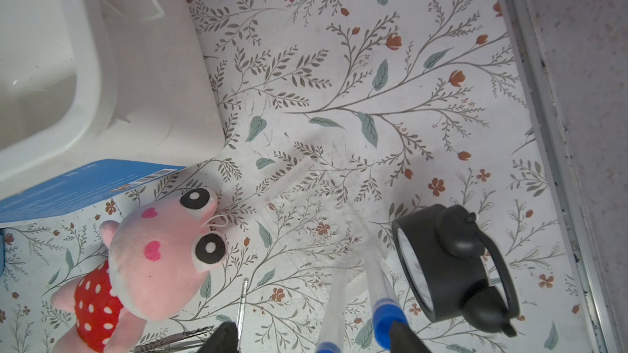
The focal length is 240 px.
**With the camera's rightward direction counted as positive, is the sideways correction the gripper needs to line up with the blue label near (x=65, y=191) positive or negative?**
negative

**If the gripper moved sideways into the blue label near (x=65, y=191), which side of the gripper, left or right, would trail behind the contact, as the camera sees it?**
right

